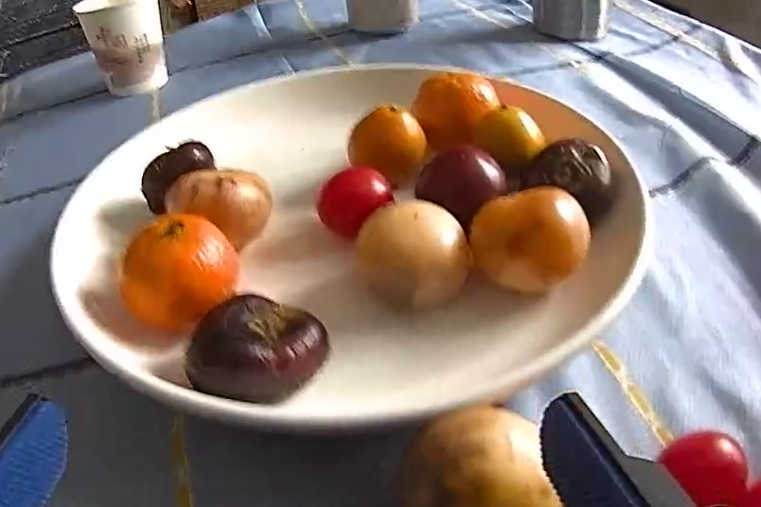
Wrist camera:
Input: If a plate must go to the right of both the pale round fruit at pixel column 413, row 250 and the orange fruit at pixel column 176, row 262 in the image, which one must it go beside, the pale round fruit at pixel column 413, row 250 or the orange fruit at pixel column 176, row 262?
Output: The pale round fruit
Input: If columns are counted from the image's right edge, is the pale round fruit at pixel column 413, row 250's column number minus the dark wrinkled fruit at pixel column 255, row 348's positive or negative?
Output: Negative
